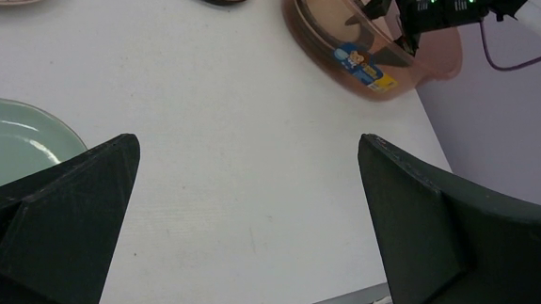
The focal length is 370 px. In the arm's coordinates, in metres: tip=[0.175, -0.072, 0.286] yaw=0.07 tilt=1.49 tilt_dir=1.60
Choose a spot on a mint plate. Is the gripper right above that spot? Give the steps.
Mint plate: at (6, 143)
Spot straight below the gripper: (95, 262)
Gap right in the picture ≈ -0.111 m
Gap up in the picture ≈ 0.099 m
Picture right, in the arm's axes = (cos(yaw), sin(yaw)) = (cos(0.07), sin(0.07)) = (0.998, 0.070)
Picture up, in the arm's axes = (-sin(yaw), cos(yaw)) = (-0.070, 0.998)
Move = gap right × picture right + gap up × picture up = -0.111 × (0.998, 0.070) + 0.099 × (-0.070, 0.998) = (-0.118, 0.091) m
Goal = tip + move = (0.175, -0.072) + (-0.118, 0.091) = (0.057, 0.019) m
Distance to move = √((-0.118)² + 0.091²) = 0.149 m
Lined up (within 0.02 m)? 0.149 ≥ 0.02, so no
